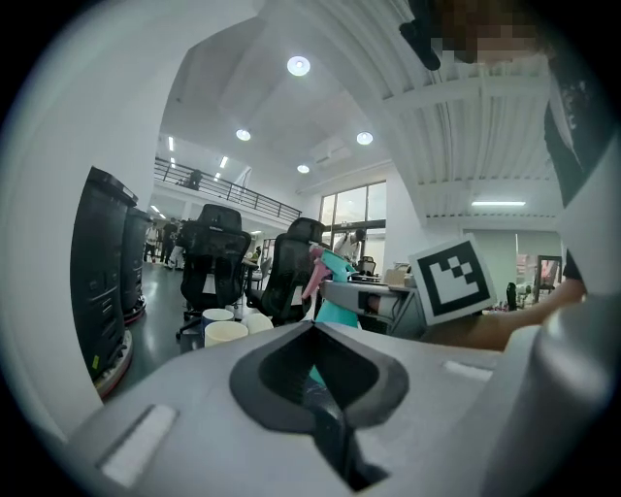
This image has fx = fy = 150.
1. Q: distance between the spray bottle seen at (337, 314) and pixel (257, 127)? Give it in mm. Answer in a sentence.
The actual distance between the spray bottle seen at (337, 314) and pixel (257, 127) is close to 6132 mm.
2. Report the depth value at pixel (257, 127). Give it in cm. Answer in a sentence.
From the viewpoint of this photo, pixel (257, 127) is 407.7 cm away.
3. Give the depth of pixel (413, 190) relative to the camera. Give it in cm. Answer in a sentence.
In this image, the depth of pixel (413, 190) is roughly 231.2 cm.
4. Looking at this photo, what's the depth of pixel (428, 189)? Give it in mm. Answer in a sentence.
In this image, the depth of pixel (428, 189) is roughly 2328 mm.
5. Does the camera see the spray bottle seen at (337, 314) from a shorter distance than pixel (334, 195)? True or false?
true
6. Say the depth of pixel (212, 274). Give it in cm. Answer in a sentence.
The distance between the lens and pixel (212, 274) is 96.9 cm.
